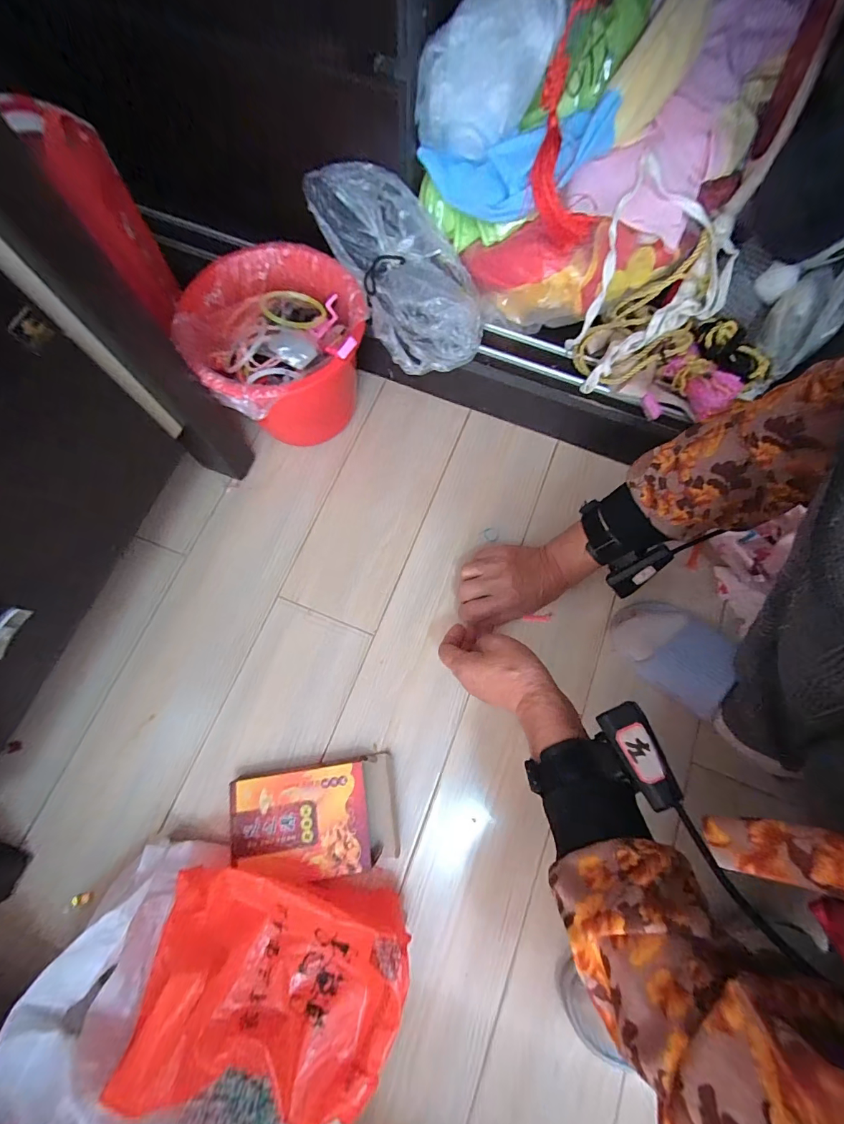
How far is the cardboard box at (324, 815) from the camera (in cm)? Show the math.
Edges: (230, 815), (397, 816)
Real span ≈ 17.5 cm
Apparent span = √((397 - 230)² + (816 - 815)²) = 167 px
Focal length ≈ 410 px
Depth = focal length · real span / apparent span = 410 · 17.5 / 167 = 43.0 cm
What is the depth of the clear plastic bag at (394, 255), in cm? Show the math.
Edges: (346, 161), (456, 370)
Real span ≈ 26.2 cm
Apparent span = √((456 - 346)² + (370 - 161)²) = 236 px
Depth = focal length · real span / apparent span = 410 · 26.2 / 236 = 45.5 cm
